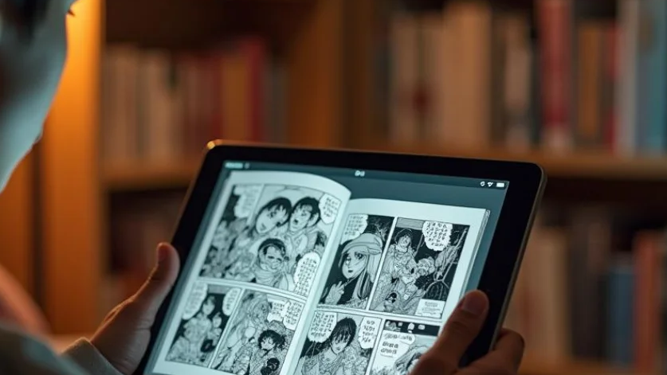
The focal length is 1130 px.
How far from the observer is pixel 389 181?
2.79ft

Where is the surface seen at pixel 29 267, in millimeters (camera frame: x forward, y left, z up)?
(2177, 596, -158)

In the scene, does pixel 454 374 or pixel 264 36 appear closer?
pixel 454 374

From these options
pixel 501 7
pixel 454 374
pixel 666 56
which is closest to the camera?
pixel 454 374

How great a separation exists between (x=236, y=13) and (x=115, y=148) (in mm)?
614

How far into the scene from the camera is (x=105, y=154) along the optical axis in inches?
83.7

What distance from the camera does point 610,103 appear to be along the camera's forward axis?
2.14m

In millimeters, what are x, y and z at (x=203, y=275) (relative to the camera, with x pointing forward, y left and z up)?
(908, 105, -72)

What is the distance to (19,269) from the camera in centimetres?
219

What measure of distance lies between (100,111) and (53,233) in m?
0.26

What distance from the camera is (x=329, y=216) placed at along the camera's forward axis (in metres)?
0.87

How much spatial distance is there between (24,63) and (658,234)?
5.60 feet

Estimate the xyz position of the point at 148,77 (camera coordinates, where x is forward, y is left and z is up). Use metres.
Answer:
(2.17, 0.36, 0.21)

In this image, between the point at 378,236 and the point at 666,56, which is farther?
the point at 666,56

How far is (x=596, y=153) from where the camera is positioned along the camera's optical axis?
2.18m

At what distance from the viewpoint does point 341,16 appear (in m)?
2.42

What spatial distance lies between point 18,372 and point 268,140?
1909mm

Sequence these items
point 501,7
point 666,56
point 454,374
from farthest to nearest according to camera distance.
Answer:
1. point 501,7
2. point 666,56
3. point 454,374

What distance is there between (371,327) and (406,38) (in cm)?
164

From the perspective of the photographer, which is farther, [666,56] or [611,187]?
[611,187]

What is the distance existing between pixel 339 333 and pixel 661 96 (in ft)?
4.62

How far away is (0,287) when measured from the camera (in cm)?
180

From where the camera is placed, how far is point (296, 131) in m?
2.47
